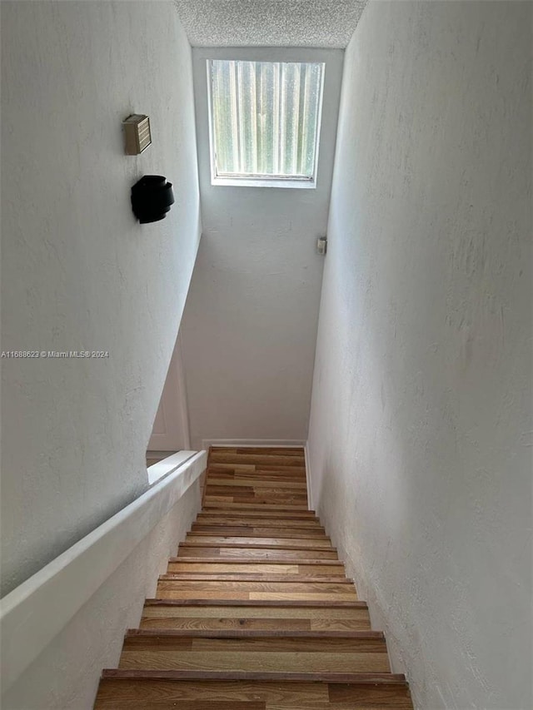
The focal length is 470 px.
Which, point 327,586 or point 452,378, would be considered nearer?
point 452,378

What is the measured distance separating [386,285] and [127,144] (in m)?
1.05

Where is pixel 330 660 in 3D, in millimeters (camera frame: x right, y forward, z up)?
(222, 1647, -1063)

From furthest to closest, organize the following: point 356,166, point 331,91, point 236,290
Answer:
point 236,290 → point 331,91 → point 356,166

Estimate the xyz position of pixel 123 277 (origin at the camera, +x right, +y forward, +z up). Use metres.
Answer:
(-0.48, 1.58, 0.26)

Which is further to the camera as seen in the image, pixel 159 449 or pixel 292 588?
pixel 159 449

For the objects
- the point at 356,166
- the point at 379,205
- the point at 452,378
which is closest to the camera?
the point at 452,378

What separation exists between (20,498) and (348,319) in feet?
6.72

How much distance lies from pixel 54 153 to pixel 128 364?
763 mm

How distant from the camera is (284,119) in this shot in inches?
139

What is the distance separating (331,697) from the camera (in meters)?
1.43

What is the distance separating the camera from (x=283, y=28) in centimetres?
284

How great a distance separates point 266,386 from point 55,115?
392 centimetres

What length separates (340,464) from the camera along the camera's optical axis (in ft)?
9.34

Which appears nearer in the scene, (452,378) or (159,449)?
(452,378)

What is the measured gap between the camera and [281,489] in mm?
4609

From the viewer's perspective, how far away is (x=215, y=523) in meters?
3.70

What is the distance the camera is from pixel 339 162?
3.29 metres

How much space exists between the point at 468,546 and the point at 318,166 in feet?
10.4

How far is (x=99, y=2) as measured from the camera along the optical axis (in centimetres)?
131

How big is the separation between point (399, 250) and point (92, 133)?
103 cm

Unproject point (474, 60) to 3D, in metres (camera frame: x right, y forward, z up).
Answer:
(0.46, 1.05, 0.66)

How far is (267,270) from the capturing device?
4.15 m
